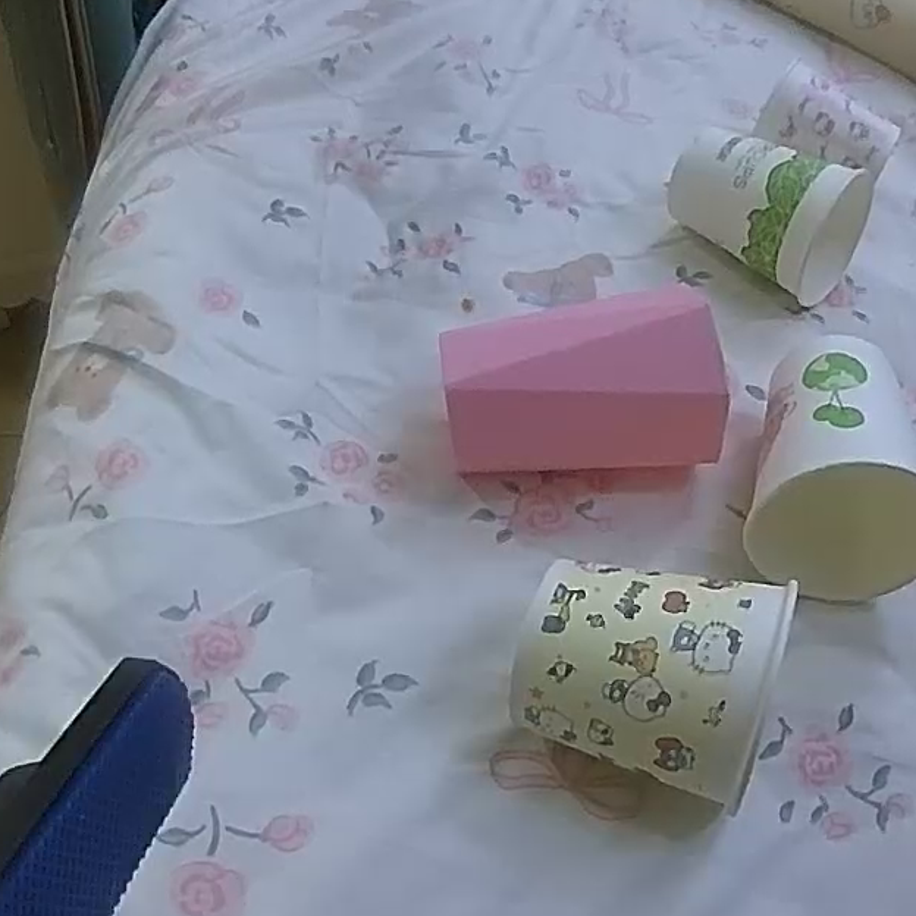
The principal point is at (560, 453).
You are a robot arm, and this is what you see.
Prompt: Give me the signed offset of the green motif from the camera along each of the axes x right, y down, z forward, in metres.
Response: 0.094, -0.014, 0.315

